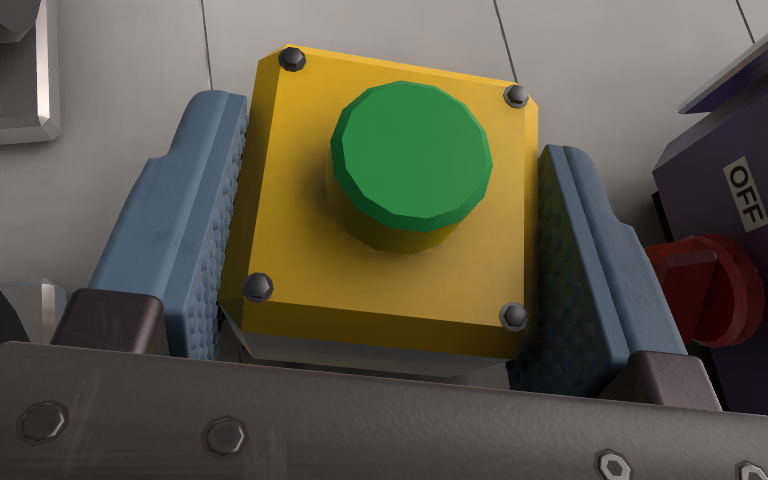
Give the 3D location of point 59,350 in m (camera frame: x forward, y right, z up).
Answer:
(0.064, -0.035, -0.012)

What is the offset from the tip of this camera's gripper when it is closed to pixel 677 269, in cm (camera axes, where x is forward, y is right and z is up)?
(0.2, 6.7, -1.8)

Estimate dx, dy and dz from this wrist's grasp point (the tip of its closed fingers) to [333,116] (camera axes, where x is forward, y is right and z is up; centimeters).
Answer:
(-1.8, -1.0, 1.2)

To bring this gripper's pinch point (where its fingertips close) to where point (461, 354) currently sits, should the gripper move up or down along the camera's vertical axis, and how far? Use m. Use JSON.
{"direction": "down", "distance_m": 0.033}

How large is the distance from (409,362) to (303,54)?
0.222ft

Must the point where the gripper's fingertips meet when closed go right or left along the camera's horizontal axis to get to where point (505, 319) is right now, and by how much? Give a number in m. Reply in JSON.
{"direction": "right", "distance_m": 0.022}

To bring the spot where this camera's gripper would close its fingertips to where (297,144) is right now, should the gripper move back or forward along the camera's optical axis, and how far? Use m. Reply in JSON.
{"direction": "back", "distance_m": 0.021}

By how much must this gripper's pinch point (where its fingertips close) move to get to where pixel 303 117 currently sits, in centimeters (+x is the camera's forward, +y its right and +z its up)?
(-1.9, -1.5, 1.2)

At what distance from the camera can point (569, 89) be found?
0.627 ft

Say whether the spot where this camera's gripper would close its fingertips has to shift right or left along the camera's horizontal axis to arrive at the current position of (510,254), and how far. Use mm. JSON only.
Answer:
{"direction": "right", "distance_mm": 24}

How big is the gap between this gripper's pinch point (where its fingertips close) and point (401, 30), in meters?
0.08

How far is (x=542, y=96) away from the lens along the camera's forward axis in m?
0.19

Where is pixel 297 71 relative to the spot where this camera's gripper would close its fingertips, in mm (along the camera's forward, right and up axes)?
(-17, -17, 21)

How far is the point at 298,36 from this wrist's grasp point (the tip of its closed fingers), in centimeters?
7.6

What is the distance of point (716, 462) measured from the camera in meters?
0.07

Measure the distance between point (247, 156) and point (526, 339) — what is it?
63 mm

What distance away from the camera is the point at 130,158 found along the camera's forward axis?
6.31 inches

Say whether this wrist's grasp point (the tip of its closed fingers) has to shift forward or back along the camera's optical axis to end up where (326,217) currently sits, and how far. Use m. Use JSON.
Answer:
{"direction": "back", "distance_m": 0.025}

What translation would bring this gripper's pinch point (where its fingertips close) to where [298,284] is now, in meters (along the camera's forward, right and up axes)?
(-0.029, -0.015, -0.020)

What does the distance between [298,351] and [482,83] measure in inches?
2.67
